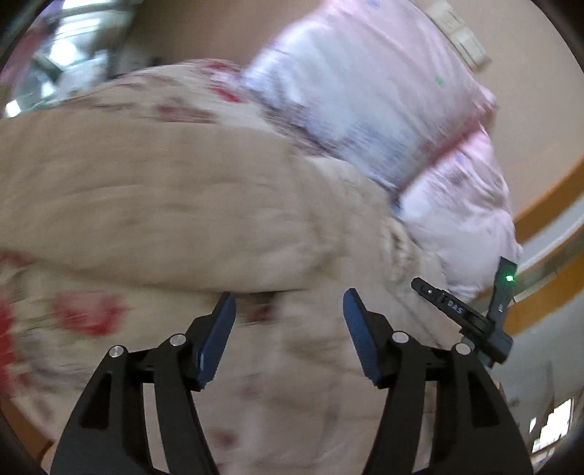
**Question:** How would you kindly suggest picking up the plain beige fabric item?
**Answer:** Gently pinch an edge and lift slowly

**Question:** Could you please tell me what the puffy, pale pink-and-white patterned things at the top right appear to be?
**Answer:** Most likely pillows

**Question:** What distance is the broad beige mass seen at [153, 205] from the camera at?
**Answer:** 142 millimetres

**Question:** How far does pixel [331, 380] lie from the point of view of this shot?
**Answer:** 153 millimetres

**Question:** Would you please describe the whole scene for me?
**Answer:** A plain beige piece of fabric, which looks like a garment, is spread over a pale patterned cover with reddish patches. Puffy pink-and-white items that look like pillows lie behind it, and the view is tilted and rather blurry. Black gripper fingers reach in from the bottom, and another black device is visible at the right.

